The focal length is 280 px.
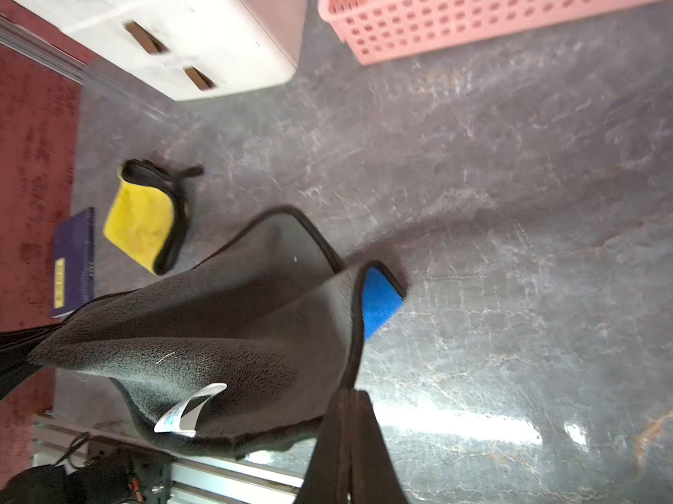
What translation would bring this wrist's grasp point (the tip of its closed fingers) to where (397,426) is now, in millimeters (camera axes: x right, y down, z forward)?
(59, 118, 195)

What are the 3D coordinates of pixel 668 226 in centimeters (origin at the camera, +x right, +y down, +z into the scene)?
(26.6, -1.9, 21.6)

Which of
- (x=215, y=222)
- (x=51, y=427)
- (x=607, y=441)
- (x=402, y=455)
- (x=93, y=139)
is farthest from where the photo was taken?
(x=93, y=139)

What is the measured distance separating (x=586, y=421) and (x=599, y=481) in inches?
1.64

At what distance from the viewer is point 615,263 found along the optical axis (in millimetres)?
229

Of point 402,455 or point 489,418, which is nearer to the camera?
point 489,418

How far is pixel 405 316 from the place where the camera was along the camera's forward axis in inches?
11.77

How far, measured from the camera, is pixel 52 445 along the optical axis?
55.1 centimetres

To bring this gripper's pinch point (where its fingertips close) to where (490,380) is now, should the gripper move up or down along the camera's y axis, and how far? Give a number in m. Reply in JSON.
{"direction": "down", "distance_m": 0.062}

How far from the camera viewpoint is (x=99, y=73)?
25.31 inches

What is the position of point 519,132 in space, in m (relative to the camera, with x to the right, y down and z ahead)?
(0.180, -0.110, 0.271)

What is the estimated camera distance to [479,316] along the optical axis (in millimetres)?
269

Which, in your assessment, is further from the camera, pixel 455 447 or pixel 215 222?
pixel 215 222

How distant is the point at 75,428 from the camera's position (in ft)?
1.73

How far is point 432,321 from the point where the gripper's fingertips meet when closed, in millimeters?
214

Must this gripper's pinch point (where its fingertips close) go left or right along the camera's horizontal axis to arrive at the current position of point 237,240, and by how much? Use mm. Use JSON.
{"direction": "left", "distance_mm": 145}

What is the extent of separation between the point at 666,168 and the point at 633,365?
152mm

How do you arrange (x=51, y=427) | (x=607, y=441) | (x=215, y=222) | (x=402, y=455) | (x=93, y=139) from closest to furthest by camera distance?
(x=607, y=441) → (x=402, y=455) → (x=215, y=222) → (x=51, y=427) → (x=93, y=139)

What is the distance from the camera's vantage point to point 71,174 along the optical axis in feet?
2.28

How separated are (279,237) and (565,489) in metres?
0.36

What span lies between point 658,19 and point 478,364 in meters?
0.32

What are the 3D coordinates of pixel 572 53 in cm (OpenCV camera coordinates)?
(22.4, -17.5, 25.7)

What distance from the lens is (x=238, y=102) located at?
44.3 cm

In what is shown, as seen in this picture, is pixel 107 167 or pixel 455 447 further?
pixel 107 167

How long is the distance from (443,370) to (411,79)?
302 mm

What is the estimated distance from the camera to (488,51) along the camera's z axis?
290 mm

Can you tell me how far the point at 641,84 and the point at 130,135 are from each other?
744mm
